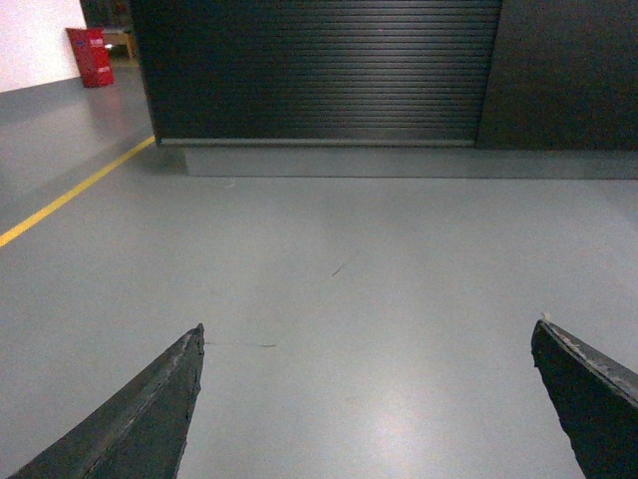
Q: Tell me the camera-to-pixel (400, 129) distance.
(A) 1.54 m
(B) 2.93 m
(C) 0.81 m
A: A
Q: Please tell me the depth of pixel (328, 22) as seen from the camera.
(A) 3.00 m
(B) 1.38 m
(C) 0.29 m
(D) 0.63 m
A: B
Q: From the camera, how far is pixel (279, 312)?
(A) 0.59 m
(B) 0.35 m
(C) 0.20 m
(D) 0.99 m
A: D
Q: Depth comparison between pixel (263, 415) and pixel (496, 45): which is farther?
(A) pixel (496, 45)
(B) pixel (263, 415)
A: A
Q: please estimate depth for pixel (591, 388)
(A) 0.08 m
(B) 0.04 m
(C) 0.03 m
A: A
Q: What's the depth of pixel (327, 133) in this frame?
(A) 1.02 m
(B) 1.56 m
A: B
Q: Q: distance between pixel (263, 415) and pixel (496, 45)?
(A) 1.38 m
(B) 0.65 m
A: A
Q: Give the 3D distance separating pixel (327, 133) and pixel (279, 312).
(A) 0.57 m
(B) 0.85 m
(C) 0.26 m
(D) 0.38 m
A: B
